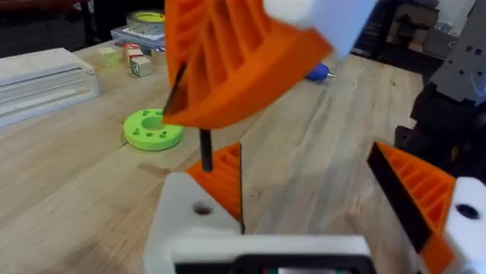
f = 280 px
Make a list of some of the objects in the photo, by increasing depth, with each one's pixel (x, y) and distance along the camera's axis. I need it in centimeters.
- green plastic disc: [143, 129], 41.2 cm
- wooden block: [141, 67], 56.4 cm
- wooden block: [109, 57], 58.3 cm
- wooden block: [131, 53], 58.9 cm
- wooden block: [126, 46], 61.1 cm
- wooden block: [158, 55], 62.6 cm
- blue pen: [320, 72], 65.9 cm
- yellow tape roll: [141, 22], 66.1 cm

